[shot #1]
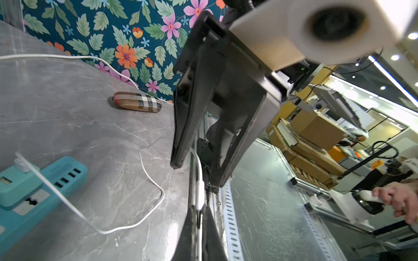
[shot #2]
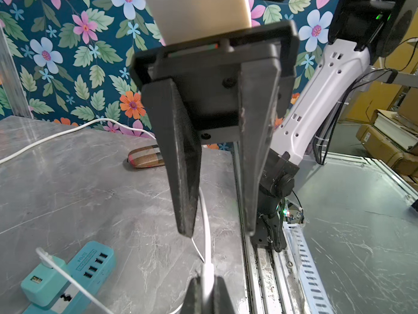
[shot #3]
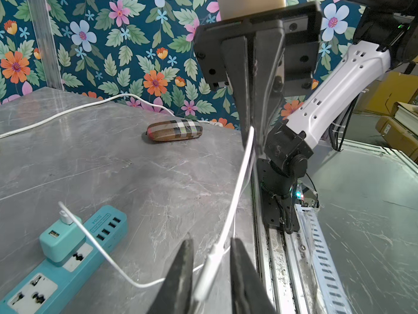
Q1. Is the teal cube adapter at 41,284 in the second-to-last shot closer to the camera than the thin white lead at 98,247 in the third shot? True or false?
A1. true

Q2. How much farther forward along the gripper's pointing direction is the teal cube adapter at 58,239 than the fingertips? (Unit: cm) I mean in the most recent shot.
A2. 10.0 cm

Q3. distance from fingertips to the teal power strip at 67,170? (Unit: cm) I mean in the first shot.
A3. 28.8 cm

